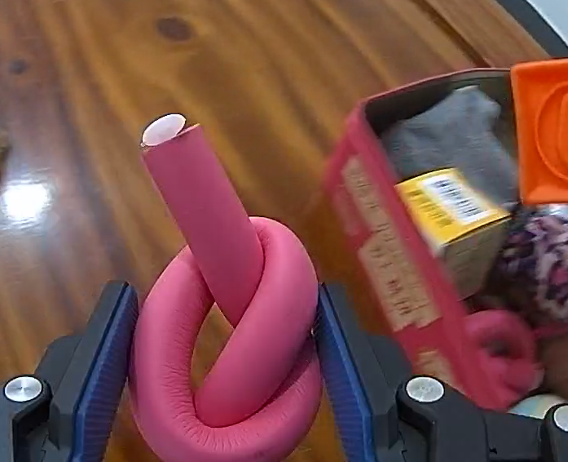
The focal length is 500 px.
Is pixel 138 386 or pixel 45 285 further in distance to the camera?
pixel 45 285

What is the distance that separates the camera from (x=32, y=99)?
0.274 m

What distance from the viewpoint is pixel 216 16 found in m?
0.340

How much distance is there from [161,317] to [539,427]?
0.262ft

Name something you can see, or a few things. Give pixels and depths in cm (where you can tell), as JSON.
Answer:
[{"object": "red container", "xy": [389, 244], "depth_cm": 24.0}, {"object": "yellow box", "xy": [454, 224], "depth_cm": 21.6}, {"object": "knotted pink foam roller", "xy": [226, 326]}]

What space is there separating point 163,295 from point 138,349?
1.4 cm

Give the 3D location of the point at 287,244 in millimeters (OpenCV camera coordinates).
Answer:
(1, 3, 115)

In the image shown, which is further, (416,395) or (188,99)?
(188,99)

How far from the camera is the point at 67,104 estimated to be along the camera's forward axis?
27.8 centimetres

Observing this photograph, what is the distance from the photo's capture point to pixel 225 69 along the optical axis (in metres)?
0.317

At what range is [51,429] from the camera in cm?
7.0

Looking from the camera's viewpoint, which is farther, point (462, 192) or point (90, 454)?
point (462, 192)

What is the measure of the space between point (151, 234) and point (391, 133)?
142mm

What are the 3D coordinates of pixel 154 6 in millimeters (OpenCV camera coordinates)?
(-94, -164, 333)

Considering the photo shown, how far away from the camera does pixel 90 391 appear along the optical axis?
3.05 inches

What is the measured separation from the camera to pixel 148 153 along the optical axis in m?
0.104

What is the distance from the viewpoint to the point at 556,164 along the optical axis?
0.162 meters

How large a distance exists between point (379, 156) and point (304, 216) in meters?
0.063
